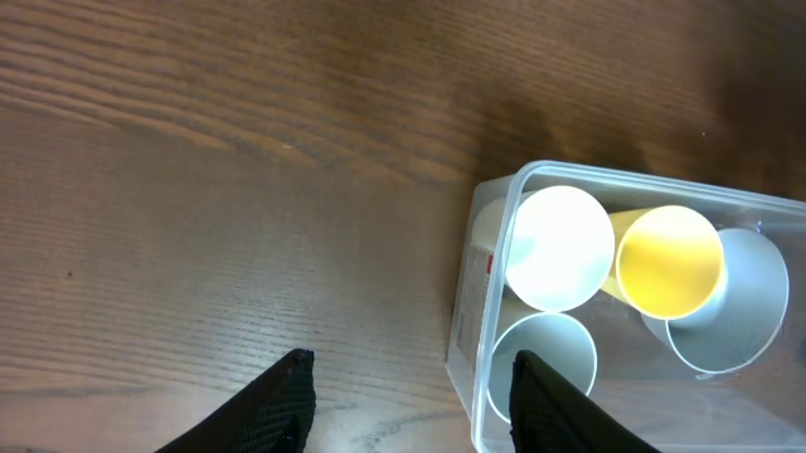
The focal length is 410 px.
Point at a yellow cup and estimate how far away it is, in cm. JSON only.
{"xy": [668, 269], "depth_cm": 29.0}
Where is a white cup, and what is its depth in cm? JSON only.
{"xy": [563, 240], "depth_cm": 26.2}
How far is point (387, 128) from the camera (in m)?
0.313
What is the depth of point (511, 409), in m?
0.094
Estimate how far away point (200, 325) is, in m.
0.300
